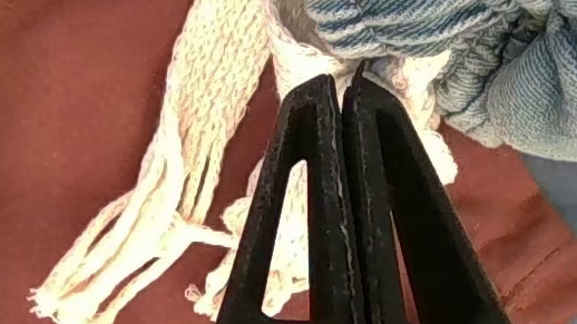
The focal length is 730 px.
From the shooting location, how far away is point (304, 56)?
161 millimetres

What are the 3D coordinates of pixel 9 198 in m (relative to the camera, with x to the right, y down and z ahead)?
(-0.066, 0.009, 0.173)

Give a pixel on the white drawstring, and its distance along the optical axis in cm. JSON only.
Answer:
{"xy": [185, 159], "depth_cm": 18.8}

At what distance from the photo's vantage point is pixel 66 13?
0.536 ft

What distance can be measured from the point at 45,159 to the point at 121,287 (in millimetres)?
39

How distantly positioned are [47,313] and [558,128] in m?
0.129

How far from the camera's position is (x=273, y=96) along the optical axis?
193mm

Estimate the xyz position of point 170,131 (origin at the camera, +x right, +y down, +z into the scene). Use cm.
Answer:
(-2.9, -0.8, 18.3)

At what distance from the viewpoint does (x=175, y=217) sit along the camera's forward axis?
7.37 inches

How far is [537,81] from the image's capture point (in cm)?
15.9

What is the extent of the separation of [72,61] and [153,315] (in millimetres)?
70

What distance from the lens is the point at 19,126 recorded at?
0.168m

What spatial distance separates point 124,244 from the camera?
18.3cm

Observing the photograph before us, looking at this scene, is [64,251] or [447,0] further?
[64,251]

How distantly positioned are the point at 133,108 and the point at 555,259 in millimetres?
145

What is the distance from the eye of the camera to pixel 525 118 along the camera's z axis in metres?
0.166

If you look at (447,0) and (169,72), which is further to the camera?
(169,72)
